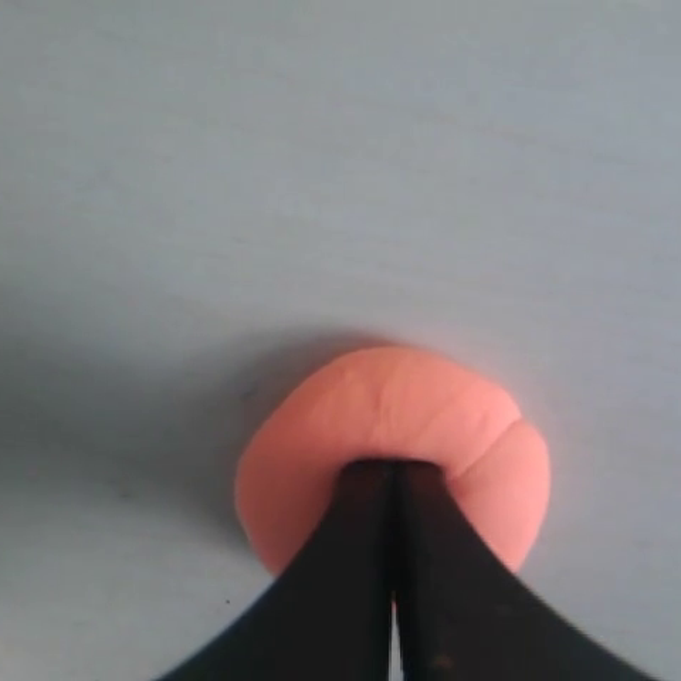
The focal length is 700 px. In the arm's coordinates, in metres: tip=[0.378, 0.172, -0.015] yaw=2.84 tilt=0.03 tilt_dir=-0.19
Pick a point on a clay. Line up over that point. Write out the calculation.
Clay: at (403, 417)
Going straight down, the gripper lands at: (396, 487)
Error right in the picture ≈ 0.000 m
Error up in the picture ≈ 0.020 m
Picture right, in the arm's axes = (cos(yaw), sin(yaw)) = (cos(2.84), sin(2.84)) = (-0.955, 0.297)
Picture up, in the arm's axes = (-sin(yaw), cos(yaw)) = (-0.297, -0.955)
Move = error right * picture right + error up * picture up = 0.000 * (-0.955, 0.297) + 0.020 * (-0.297, -0.955) = (-0.006, -0.019) m
Target = tip + move = (0.378, 0.172) + (-0.006, -0.019) = (0.372, 0.153) m
Distance to move = sqrt((-0.006)^2 + (-0.019)^2) = 0.01992 m
Lined up already (within 0.02 m)? 0.01992 < 0.02, so yes
